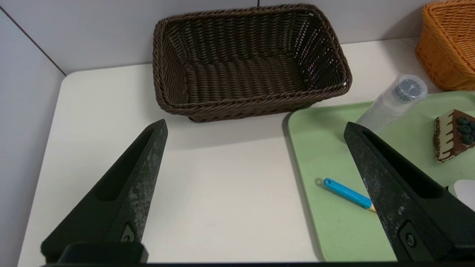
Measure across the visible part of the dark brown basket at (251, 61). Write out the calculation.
Real size ≈ 30.0 cm
Edge pixels: (153, 72), (342, 52)
Size in the image = sqrt((342 - 153)^2 + (72 - 52)^2) = 190 px
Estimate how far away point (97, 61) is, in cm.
48.6
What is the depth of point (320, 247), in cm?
34.1
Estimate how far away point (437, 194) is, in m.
0.077
